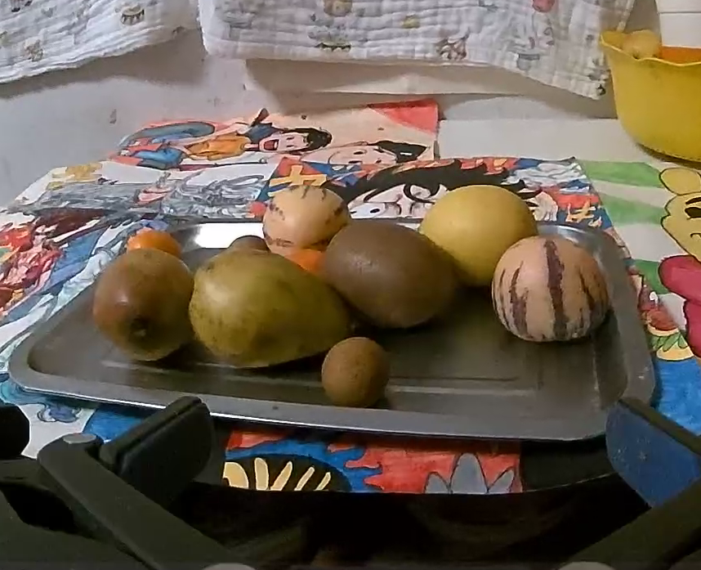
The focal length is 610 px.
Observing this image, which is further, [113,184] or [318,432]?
[113,184]

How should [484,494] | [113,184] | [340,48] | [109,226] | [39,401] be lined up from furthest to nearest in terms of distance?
[340,48], [113,184], [109,226], [39,401], [484,494]

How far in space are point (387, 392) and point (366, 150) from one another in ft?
1.244

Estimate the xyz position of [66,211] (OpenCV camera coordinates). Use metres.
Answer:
(-0.246, -0.060, 0.485)

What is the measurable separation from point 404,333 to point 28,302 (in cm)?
26.0

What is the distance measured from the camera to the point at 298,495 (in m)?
0.212

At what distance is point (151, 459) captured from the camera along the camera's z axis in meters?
0.103

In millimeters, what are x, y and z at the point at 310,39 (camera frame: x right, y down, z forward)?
(-45, -255, 603)

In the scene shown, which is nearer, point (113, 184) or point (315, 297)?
point (315, 297)

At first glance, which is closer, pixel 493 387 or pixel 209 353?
pixel 493 387

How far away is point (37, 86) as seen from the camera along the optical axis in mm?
728

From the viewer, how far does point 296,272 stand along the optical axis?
0.267 meters

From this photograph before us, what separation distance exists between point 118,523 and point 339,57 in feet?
1.994

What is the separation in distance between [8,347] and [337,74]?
456 mm

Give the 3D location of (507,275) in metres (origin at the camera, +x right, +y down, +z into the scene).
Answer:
(0.069, -0.004, 0.262)

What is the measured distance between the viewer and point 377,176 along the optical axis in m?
0.513

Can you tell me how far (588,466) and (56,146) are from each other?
799mm

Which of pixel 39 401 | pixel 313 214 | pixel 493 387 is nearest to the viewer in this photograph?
pixel 493 387

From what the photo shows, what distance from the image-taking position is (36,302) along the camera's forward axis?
1.227ft

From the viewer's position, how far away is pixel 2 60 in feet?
2.312

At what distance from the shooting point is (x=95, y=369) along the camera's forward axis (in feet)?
0.969

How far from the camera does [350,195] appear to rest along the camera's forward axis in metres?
0.482

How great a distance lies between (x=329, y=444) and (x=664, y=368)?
0.448 feet
